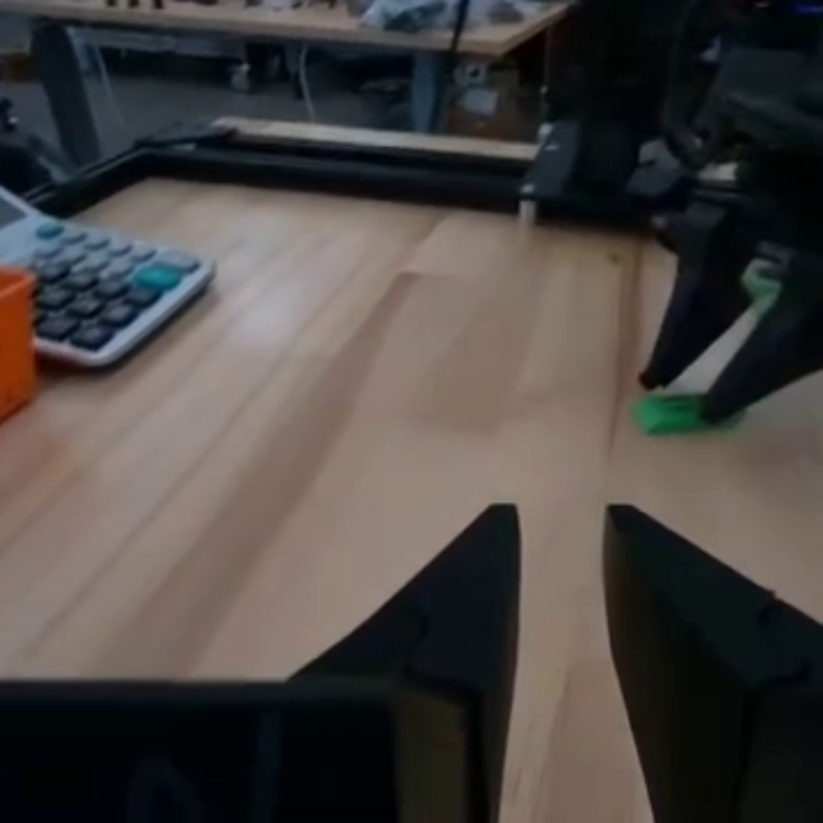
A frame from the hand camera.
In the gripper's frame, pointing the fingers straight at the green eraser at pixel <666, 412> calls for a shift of 6.1 cm right and 5.6 cm down.
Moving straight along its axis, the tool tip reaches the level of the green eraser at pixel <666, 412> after 21.8 cm.
